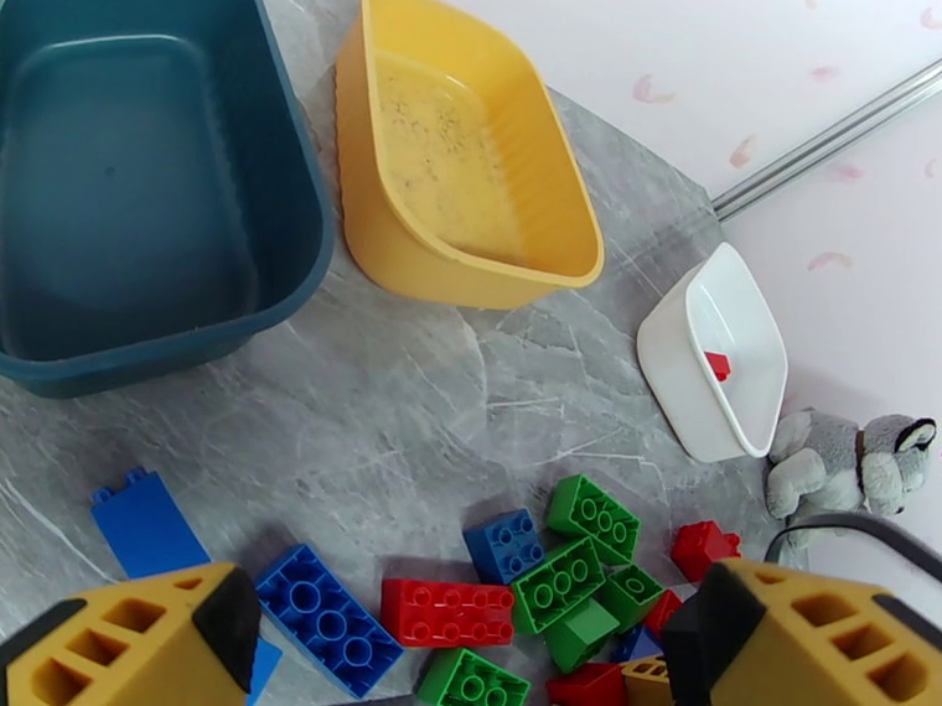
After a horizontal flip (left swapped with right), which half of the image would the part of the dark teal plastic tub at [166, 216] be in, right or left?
right
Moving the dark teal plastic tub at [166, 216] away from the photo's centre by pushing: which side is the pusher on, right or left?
right
